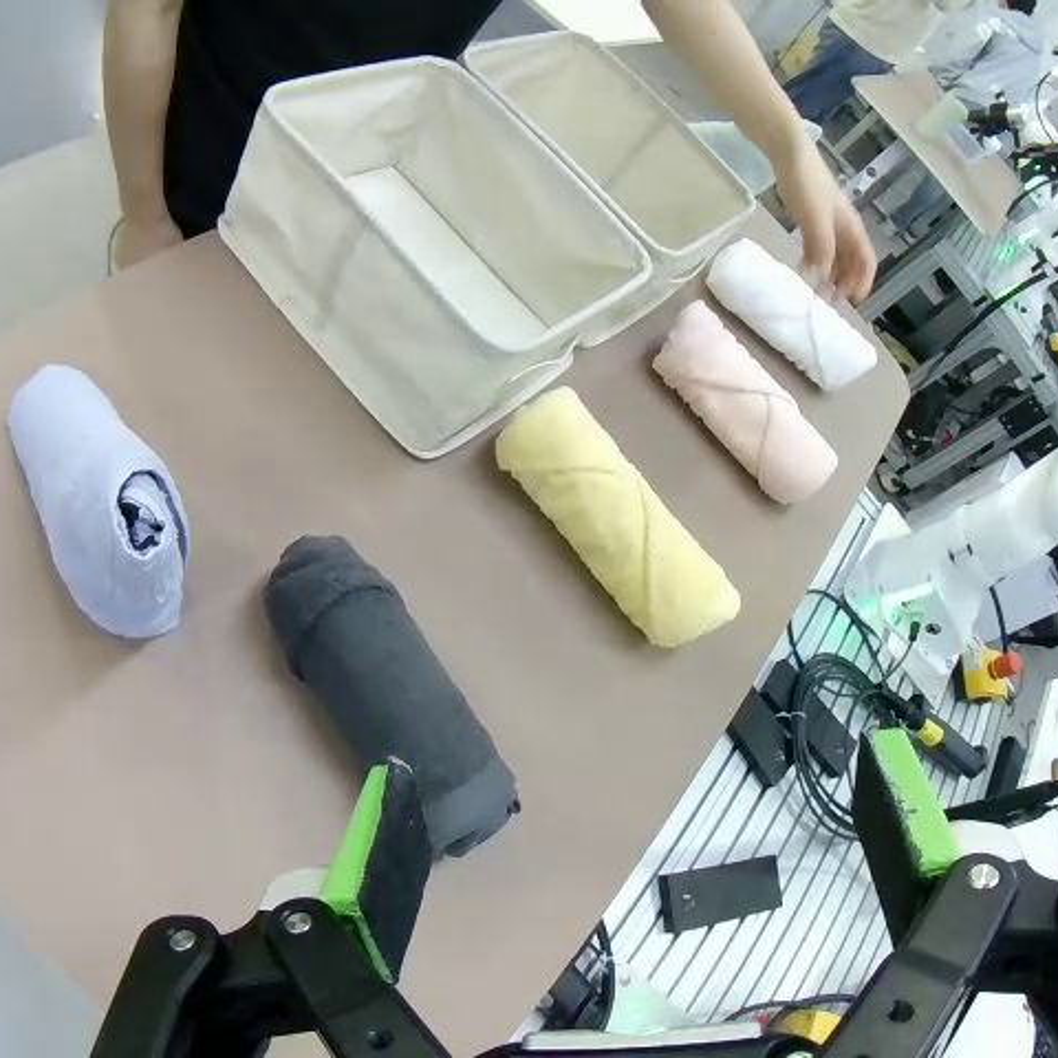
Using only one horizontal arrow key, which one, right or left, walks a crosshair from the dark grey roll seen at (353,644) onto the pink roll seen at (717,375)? Right.
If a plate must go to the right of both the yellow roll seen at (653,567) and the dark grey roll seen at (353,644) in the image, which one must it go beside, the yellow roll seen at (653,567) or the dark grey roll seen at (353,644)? The yellow roll.
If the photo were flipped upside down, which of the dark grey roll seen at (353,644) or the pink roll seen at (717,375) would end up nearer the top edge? The dark grey roll.
